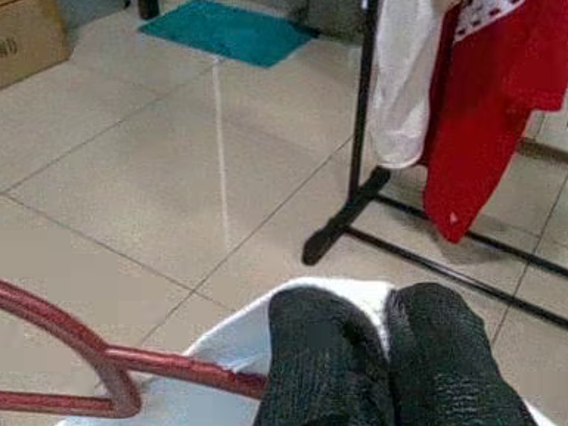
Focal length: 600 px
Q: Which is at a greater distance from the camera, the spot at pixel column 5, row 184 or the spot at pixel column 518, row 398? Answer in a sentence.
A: I'd go with the spot at pixel column 5, row 184.
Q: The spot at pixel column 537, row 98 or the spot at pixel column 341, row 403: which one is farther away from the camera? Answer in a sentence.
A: It would be the spot at pixel column 537, row 98.
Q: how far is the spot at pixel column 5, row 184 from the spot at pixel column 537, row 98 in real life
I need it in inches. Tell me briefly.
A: Roughly 43.0in in a straight line.
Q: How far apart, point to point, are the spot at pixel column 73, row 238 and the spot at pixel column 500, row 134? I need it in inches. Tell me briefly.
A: Roughly 32.7in.
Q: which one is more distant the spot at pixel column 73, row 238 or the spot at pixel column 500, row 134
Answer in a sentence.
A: The spot at pixel column 73, row 238 is the farther one.
